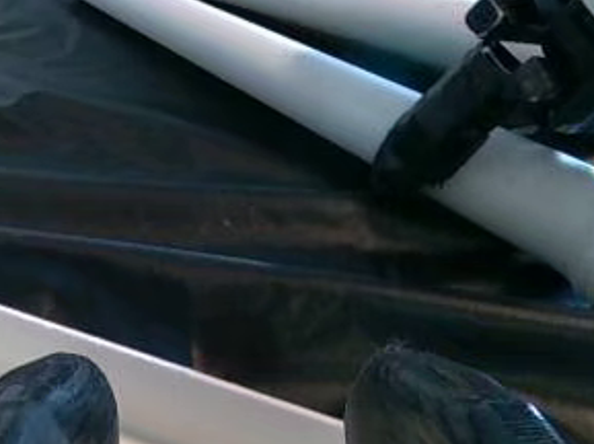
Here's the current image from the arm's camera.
**Question:** Pick the nearer of point column 233, row 395 and point column 560, row 299.
**Answer:** Point column 233, row 395 is the nearer one.

**Question:** Pick the nearer of point column 97, row 216 and point column 146, row 85.
**Answer:** Point column 97, row 216 is the nearer one.

**Question:** Pick the nearer of point column 366, row 428 and point column 134, row 292.
**Answer:** Point column 366, row 428 is the nearer one.

**Question:** I want to know how far point column 508, row 428 is from the camera.
**Answer:** It's 7.4 cm away.

**Question:** What distance separates point column 560, row 299 from point column 508, row 428?
**Answer:** It comes to 26.8 cm.

